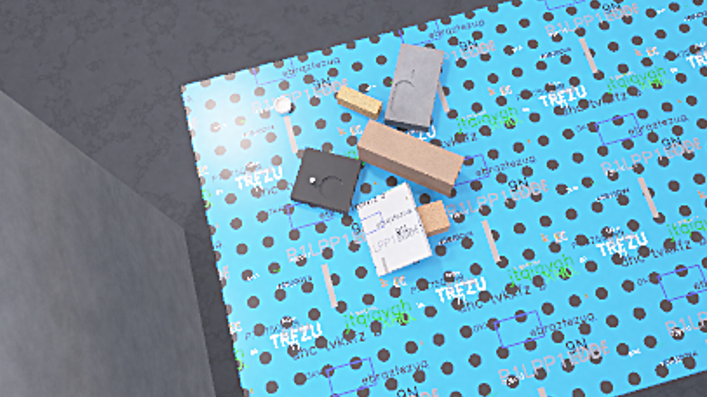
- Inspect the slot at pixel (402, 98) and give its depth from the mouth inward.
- 0.5 cm
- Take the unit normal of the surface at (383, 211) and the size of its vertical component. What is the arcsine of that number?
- 57°
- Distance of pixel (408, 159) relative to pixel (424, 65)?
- 21.4 cm
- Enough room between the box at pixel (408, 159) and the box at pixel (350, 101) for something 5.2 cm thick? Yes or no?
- no
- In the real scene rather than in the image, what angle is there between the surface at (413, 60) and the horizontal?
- 0°
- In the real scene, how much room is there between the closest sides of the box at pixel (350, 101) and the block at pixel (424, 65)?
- 1.0 cm
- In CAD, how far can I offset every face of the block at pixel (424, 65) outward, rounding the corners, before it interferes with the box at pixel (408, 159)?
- 2.9 cm
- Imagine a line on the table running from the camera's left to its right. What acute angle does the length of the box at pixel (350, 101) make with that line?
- 26°
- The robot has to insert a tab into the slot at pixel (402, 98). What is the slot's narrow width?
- 3.8 cm
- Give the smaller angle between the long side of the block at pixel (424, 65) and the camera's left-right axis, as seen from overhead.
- 78°
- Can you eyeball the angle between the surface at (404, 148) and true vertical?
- 90°
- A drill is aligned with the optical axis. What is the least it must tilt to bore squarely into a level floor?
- 16°
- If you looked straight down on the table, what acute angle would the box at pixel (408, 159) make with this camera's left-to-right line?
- 25°
